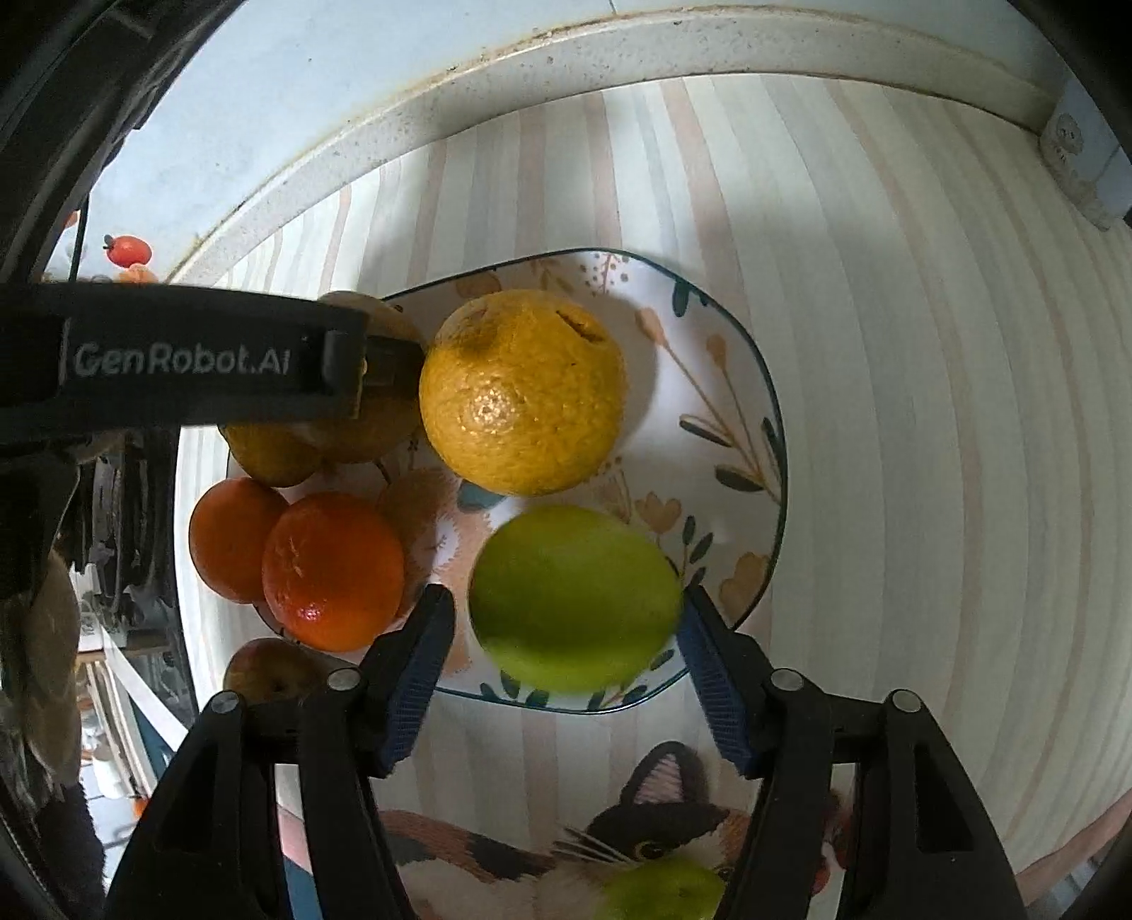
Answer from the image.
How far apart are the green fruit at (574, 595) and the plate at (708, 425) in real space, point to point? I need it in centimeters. 7.3
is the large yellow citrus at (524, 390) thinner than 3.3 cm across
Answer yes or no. no
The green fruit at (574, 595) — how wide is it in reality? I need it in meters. 0.052
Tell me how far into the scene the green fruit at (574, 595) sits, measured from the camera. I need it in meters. 0.094
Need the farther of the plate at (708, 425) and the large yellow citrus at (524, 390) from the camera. plate
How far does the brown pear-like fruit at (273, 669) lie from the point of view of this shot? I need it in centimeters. 16.8
